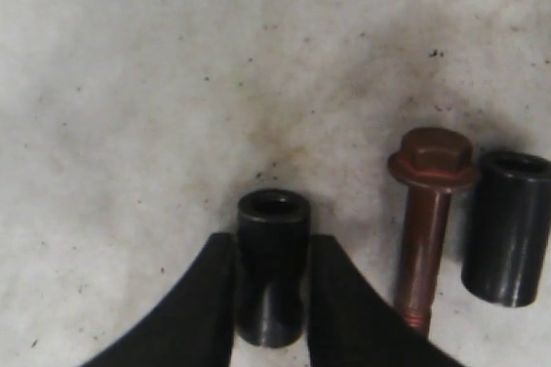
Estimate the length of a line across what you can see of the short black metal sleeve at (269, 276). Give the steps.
Physical size ≈ 3.6 cm
Endpoints: (266, 346), (275, 189)
Size in the image = sqrt((275 - 266)^2 + (346 - 189)^2) = 157 px
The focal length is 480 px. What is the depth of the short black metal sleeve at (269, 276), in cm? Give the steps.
Distance from the camera = focal length * physical size / size in the image = 480 * 3.6 / 157 = 11.0 cm
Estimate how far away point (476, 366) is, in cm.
14.6
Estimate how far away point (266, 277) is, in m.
0.109
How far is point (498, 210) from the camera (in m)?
0.115
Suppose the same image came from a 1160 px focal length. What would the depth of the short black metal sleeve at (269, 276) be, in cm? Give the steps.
Distance from the camera = focal length * physical size / size in the image = 1160 * 3.6 / 157 = 26.6 cm
